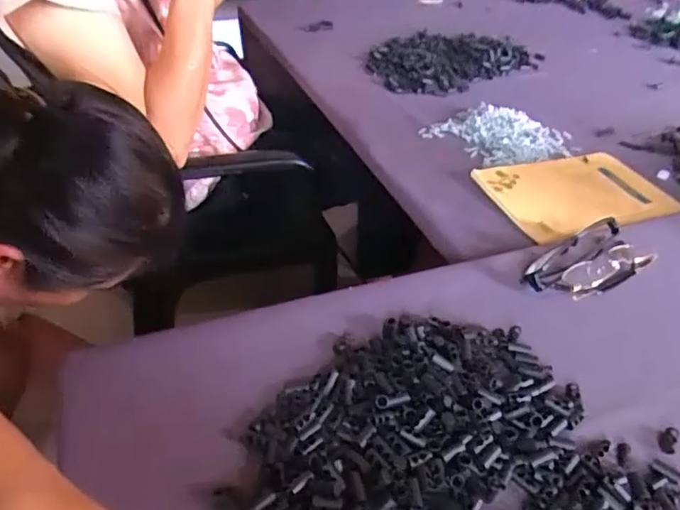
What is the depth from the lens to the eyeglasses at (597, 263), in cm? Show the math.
Edges: (521, 282), (618, 223)
Physical size across the line of sight: about 10.6 cm
Size in the image = sqrt((618 - 521)^2 + (282 - 223)^2) = 114 px
Focal length: about 560 px
Depth = focal length * physical size / size in the image = 560 * 10.6 / 114 = 52.1 cm
